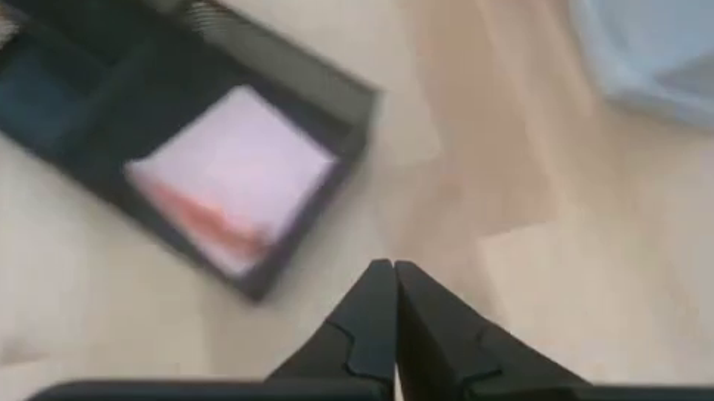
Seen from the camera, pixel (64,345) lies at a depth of 8.5in.
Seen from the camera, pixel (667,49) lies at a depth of 9.3in.
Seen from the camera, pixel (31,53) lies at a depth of 10.2in.
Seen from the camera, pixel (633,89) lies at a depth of 10.3in.
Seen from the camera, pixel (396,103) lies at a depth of 10.5in.
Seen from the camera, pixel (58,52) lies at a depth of 10.0in.
